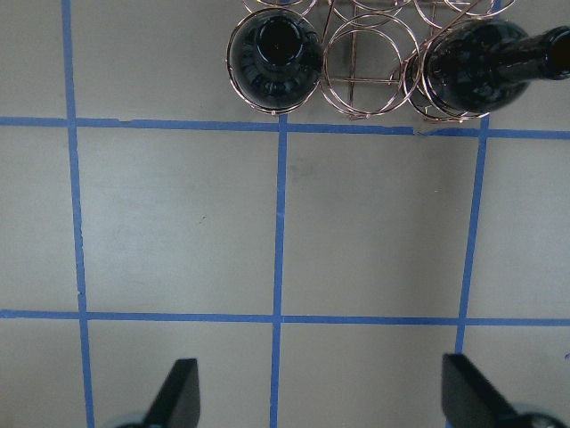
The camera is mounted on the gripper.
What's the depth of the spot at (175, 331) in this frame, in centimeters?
52.6 centimeters.
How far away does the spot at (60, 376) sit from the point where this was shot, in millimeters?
534 millimeters.
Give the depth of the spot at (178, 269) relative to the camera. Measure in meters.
0.510 meters.
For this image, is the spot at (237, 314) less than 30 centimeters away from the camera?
Nope.
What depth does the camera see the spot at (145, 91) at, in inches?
18.5 inches.
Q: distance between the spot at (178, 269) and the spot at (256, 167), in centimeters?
16.1 centimeters.
